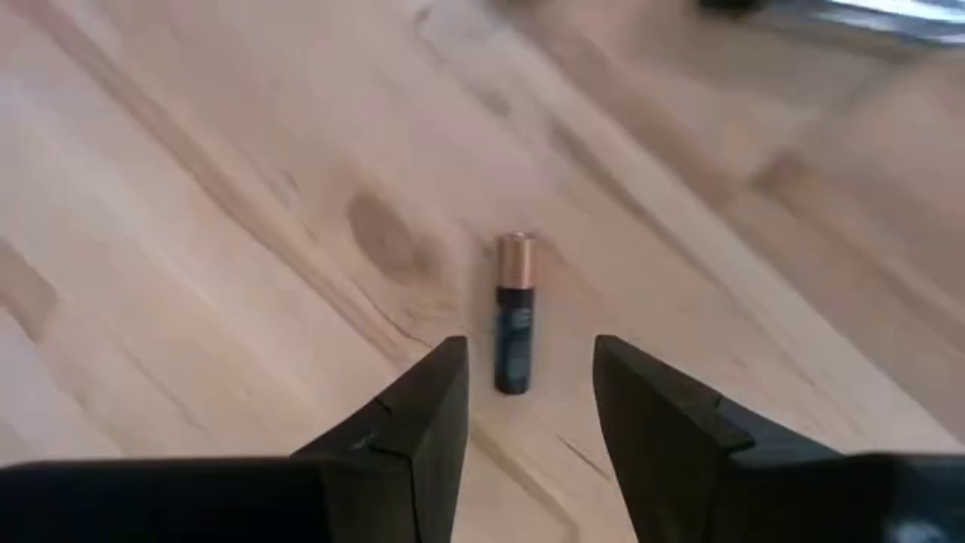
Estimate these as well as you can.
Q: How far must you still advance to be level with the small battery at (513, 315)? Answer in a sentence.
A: Measured along the approach axis, the fingertips are short of the small battery at (513, 315) by 2.3 cm.
